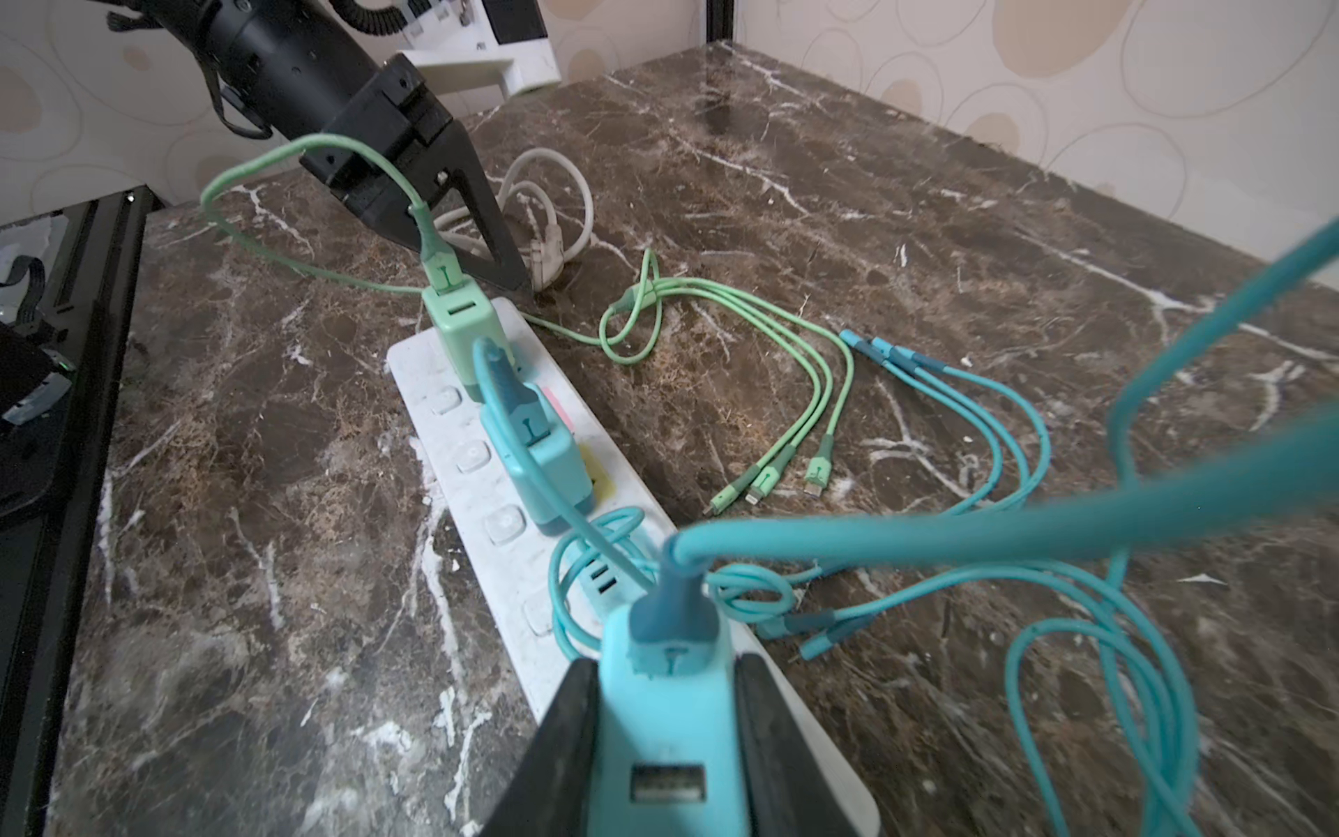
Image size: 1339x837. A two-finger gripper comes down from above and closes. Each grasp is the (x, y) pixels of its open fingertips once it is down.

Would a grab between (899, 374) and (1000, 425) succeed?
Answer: No

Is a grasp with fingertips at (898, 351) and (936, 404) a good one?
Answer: No

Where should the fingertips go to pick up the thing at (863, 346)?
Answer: [[882, 398], [936, 348]]

